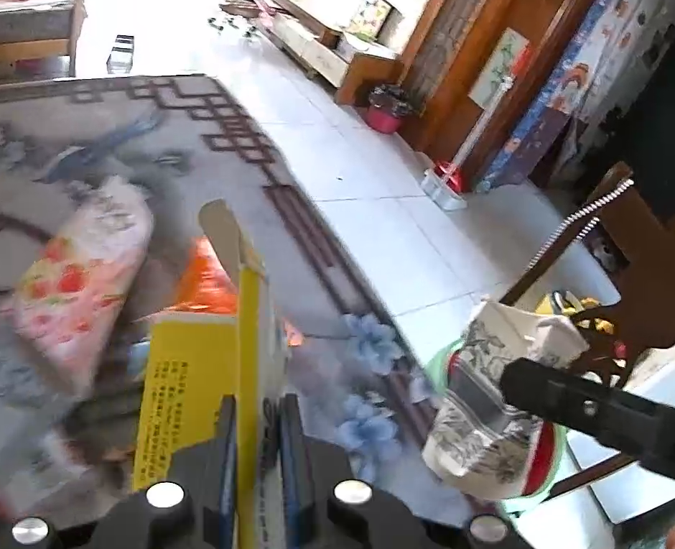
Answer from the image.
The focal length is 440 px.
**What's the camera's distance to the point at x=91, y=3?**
2.509 m

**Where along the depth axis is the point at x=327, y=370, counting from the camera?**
0.359 m

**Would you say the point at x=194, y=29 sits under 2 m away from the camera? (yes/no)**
no

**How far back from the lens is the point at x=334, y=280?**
0.431 m

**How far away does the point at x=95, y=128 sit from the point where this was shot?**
0.440 m

